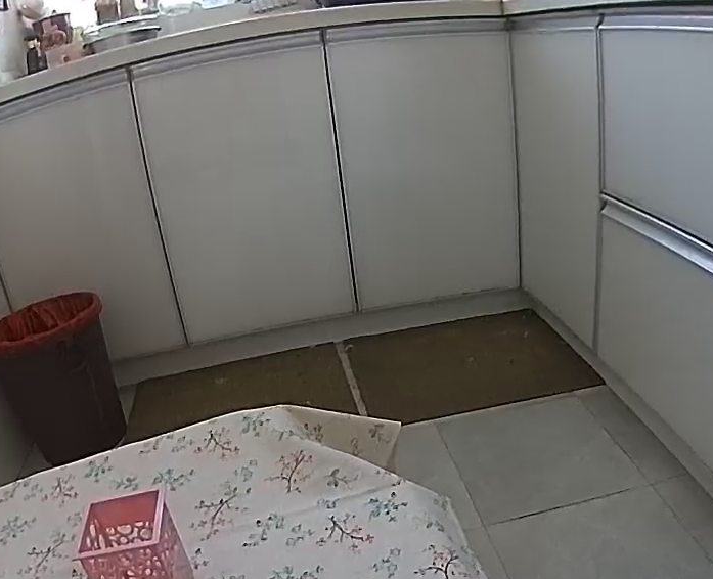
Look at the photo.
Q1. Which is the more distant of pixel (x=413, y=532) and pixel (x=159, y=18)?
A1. Pixel (x=159, y=18).

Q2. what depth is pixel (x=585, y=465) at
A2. Around 0.99 meters.

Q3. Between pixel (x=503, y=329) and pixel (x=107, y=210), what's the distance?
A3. Around 0.95 meters.

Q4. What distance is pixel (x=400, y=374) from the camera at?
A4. Around 1.35 meters.

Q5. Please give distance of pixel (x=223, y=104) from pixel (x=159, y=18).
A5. Around 0.62 meters.

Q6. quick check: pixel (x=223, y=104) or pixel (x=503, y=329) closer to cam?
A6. Pixel (x=223, y=104).

